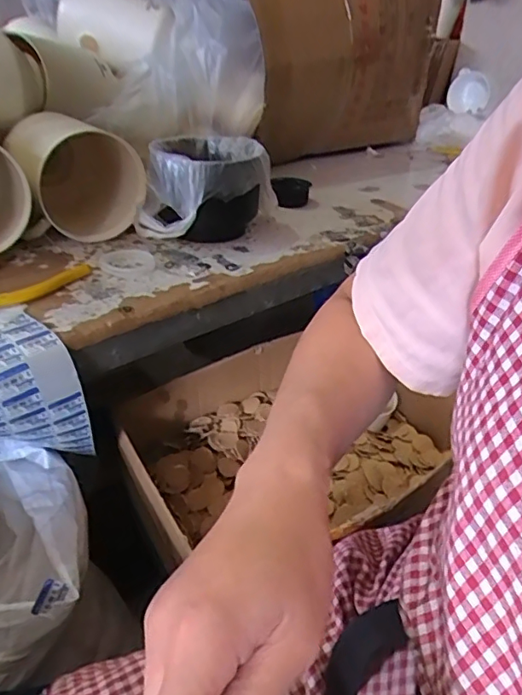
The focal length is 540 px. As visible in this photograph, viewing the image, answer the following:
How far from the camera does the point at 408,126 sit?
1253 mm

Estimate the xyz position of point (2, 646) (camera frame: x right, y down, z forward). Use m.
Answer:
(-0.226, 0.262, 0.477)

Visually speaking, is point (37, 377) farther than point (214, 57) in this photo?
No

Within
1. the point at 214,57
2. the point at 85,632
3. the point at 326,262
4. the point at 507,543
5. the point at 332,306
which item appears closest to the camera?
the point at 507,543

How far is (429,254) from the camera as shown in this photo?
32.6cm

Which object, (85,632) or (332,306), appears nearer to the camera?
(332,306)

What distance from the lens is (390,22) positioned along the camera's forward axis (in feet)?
3.35

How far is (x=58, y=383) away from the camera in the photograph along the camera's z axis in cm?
49.7

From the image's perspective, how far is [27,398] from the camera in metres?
0.48

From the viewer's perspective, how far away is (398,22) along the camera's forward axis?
1.03 meters

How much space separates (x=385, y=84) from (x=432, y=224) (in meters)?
0.88

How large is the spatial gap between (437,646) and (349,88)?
976mm

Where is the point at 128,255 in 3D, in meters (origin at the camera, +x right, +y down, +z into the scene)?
(-0.164, -0.114, 0.672)

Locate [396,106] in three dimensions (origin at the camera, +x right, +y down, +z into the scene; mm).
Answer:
(284, -506, 1143)

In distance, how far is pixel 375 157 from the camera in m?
1.21

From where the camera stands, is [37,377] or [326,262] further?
[326,262]

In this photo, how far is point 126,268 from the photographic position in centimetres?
63.4

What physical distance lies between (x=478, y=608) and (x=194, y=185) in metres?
0.54

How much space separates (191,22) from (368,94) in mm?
377

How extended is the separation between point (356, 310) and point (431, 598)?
19.2cm

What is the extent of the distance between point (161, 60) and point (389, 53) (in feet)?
1.52

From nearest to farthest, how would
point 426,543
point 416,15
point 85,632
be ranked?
point 426,543, point 85,632, point 416,15

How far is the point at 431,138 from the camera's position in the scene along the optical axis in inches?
52.86
